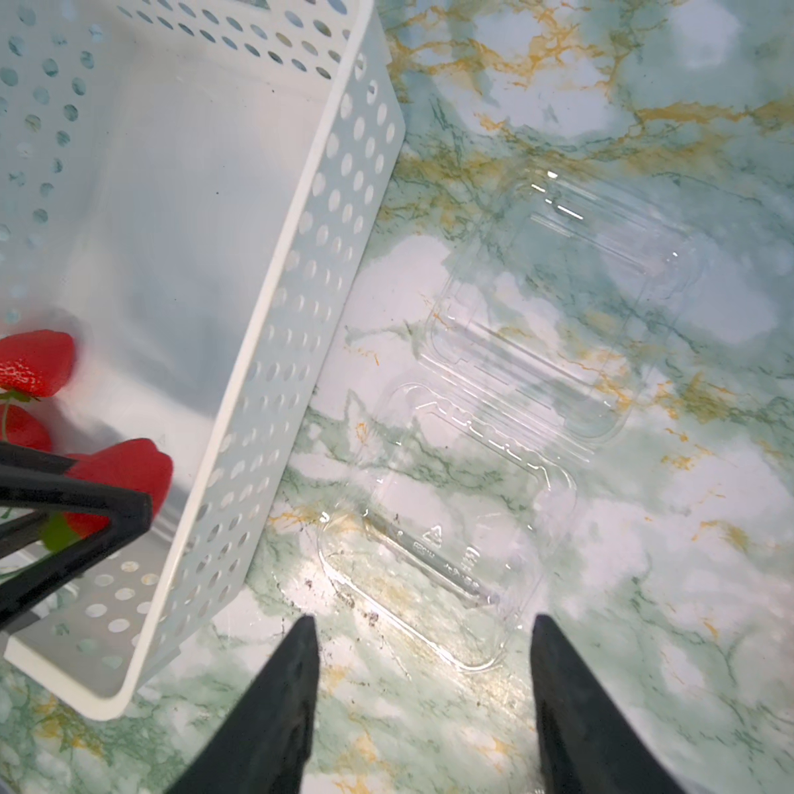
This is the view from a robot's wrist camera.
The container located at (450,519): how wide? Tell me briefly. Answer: About 98 mm, judging by the image.
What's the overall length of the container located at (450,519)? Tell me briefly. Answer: Somewhere around 244 mm.
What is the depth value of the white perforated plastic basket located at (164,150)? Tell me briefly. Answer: Looks like 274 mm.
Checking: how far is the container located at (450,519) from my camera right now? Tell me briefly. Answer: About 237 mm from the camera.
